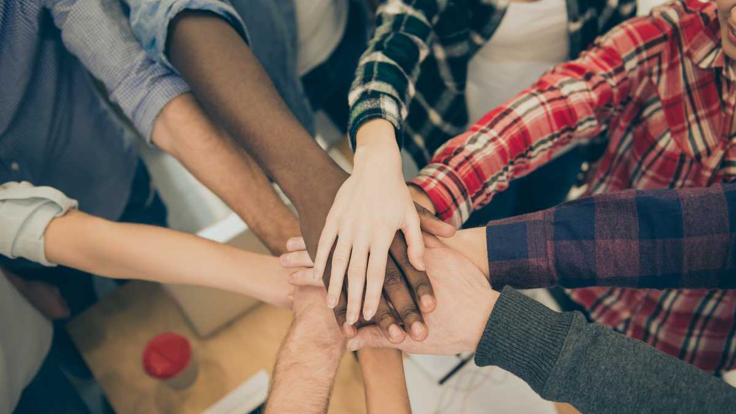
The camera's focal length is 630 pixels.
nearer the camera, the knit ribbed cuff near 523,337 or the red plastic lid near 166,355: knit ribbed cuff
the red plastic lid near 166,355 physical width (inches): 3
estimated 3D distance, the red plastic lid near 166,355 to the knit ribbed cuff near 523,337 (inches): 20
